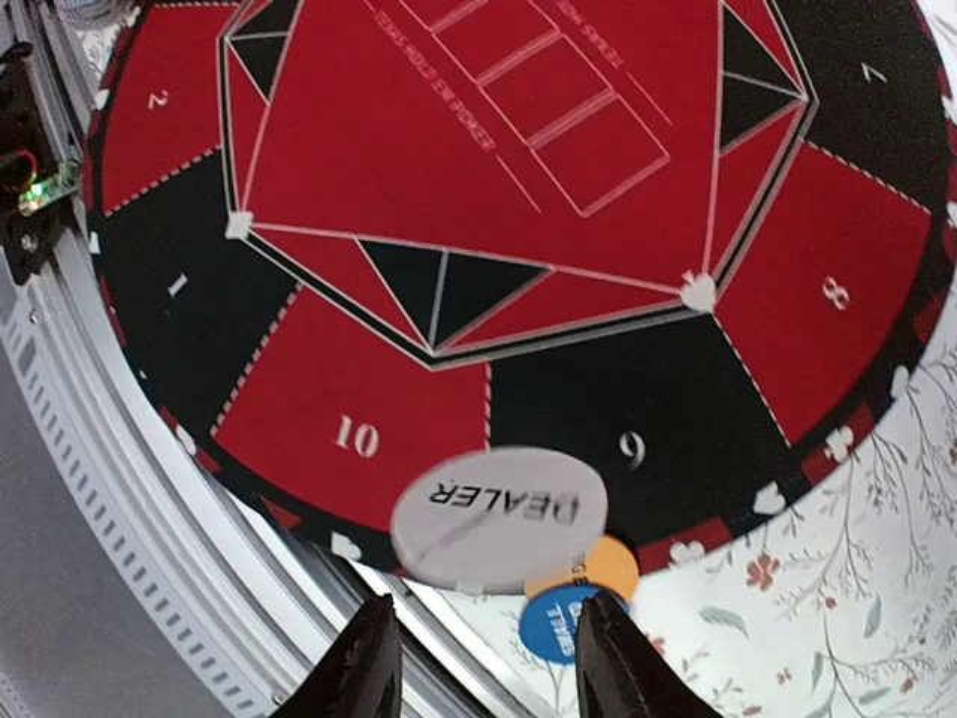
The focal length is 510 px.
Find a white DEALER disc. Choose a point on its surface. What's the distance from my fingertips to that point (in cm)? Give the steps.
Where the fingertips would meet: at (488, 616), depth ≈ 9.3 cm
White DEALER disc: at (497, 516), depth ≈ 20.1 cm
Forward = object depth - fingertip depth = 20.1 - 9.3 = 10.8 cm
Right of the fingertips ≈ 0.5 cm
Down from the fingertips ≈ 1.3 cm
Straight-line distance = sqrt(forward^2 + right^2 + down^2) = sqrt(10.8^2 + 0.5^2 + 1.3^2) = 10.9 cm
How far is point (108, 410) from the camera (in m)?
0.231
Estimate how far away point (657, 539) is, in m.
0.194
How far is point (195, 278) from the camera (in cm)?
21.6
